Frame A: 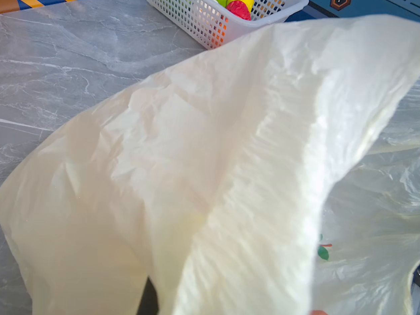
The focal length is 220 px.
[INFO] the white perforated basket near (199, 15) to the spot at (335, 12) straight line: 37.9 centimetres
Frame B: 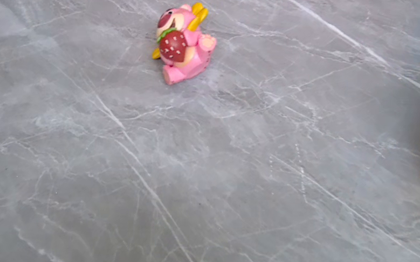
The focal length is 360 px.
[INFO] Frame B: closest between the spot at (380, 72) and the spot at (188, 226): the spot at (188, 226)
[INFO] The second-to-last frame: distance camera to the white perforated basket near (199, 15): 45.2 centimetres
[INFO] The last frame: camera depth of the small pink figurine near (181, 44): 25.6 centimetres
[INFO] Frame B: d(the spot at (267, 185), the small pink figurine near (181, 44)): 10.9 centimetres
